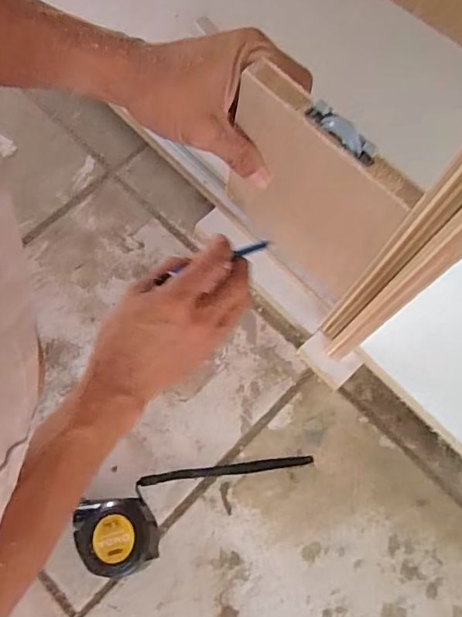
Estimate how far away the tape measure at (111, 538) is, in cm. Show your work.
Edge pixels: (73, 538), (160, 538)
True size ≈ 7.2 cm
Size in pixels = 160 - 73 = 87 px
Focal length ≈ 520 px
Depth = focal length * true size / size in pixels = 520 * 7.2 / 87 = 43.0 cm
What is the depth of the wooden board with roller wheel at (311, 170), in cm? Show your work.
Edge pixels: (240, 78), (406, 218)
True size ≈ 15.8 cm
Size in pixels = sqrt((406 - 240)^2 + (218 - 78)^2) = 217 px
Depth = focal length * true size / size in pixels = 520 * 15.8 / 217 = 37.9 cm
